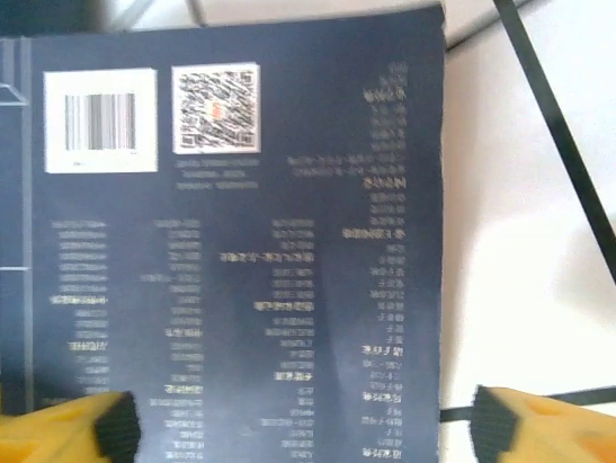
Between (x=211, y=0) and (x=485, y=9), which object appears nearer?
(x=485, y=9)

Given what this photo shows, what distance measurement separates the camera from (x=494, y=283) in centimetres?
12.4

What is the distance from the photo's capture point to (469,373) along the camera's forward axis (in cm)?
12.8

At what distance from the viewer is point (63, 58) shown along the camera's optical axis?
0.133 metres

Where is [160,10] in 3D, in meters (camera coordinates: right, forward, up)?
(-0.066, 0.199, 0.099)

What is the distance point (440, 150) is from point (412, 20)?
35 millimetres

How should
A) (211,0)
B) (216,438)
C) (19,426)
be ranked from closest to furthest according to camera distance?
(19,426) → (216,438) → (211,0)

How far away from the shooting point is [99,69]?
0.132 meters

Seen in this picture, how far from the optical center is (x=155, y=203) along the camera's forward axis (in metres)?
0.093

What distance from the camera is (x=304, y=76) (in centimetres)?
12.7

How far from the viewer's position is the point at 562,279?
11.5 cm

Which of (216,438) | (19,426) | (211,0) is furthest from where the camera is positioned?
(211,0)

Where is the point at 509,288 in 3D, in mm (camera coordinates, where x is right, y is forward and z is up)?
(55, 122, -16)

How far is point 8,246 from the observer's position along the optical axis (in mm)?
134

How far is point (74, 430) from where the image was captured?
7.2 cm

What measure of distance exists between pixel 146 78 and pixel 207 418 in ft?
0.319

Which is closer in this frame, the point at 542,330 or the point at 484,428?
the point at 484,428

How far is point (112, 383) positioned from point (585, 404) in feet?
0.431

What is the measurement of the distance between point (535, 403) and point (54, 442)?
0.081m

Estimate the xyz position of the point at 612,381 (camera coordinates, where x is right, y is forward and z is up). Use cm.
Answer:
(7.5, 10.9, -3.7)

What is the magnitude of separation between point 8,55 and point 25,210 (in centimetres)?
4.8

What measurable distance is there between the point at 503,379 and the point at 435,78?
84 millimetres
